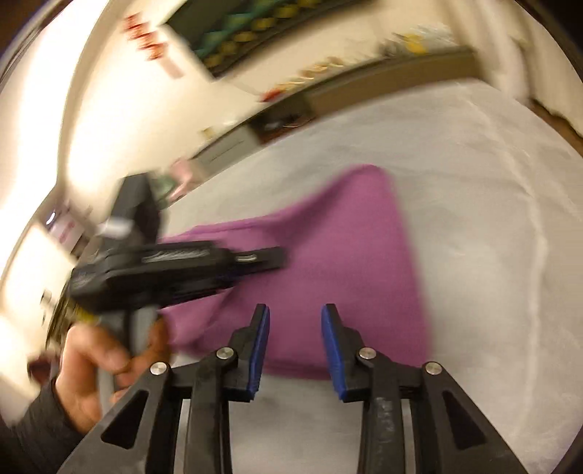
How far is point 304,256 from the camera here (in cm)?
18.4

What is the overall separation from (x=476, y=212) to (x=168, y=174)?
2.502 metres

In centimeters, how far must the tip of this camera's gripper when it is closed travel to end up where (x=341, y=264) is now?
5.3

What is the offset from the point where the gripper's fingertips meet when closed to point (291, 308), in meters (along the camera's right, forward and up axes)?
(-0.001, 0.032, -0.006)

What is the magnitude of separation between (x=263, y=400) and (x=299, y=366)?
38 millimetres

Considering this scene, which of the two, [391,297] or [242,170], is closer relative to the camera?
[391,297]

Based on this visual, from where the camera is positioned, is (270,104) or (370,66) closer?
(370,66)

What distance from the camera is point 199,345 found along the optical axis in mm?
184

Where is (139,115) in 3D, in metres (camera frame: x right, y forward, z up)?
(-1.473, 1.495, 1.290)

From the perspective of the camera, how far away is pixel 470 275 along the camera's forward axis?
0.347 ft

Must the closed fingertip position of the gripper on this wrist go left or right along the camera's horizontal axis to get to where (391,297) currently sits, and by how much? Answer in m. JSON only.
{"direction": "right", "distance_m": 0.060}

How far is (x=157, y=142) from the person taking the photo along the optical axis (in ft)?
5.783

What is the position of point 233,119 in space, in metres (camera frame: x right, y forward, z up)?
(-0.460, 1.495, 1.014)

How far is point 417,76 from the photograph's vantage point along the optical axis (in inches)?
31.62

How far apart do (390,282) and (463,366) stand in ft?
0.237

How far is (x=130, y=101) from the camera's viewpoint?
1358 millimetres

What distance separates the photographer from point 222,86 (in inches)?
52.13

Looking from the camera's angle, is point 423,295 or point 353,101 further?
point 353,101

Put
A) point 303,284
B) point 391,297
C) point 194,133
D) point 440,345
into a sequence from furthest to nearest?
point 194,133
point 303,284
point 391,297
point 440,345

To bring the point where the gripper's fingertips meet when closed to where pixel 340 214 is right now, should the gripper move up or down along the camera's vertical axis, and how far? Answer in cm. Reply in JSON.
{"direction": "up", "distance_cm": 6.7}

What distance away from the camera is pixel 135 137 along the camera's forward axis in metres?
1.699

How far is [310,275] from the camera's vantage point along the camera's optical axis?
0.556 feet

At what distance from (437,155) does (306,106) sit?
1.406m

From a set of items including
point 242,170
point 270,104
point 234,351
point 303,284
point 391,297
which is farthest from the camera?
point 270,104

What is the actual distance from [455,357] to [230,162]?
1.754 meters

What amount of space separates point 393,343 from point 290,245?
0.122m

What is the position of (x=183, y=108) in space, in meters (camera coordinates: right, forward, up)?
(-0.924, 1.476, 1.206)
